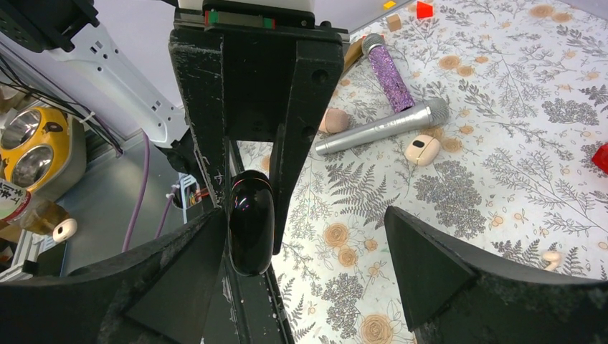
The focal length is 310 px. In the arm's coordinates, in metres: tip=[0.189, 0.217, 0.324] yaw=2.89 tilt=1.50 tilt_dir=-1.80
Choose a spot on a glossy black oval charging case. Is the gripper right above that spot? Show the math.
Glossy black oval charging case: at (252, 202)
Where the gripper would land: (389, 328)
Gap right in the image ≈ -0.021 m
Gap up in the image ≈ 0.003 m
Image right, in the arm's axes = (cos(yaw), sin(yaw)) = (cos(2.89), sin(2.89)) = (-0.969, 0.249)
Image up, in the arm's axes = (-sin(yaw), cos(yaw)) = (-0.249, -0.969)
Move = gap right × image right + gap up × image up = -0.021 × (-0.969, 0.249) + 0.003 × (-0.249, -0.969) = (0.020, -0.008) m
Goal = tip + move = (0.189, 0.217) + (0.020, -0.008) = (0.209, 0.209) m
Distance to move = √(0.020² + (-0.008)²) = 0.022 m
Lined up (within 0.02 m)? 0.022 ≥ 0.02, so no
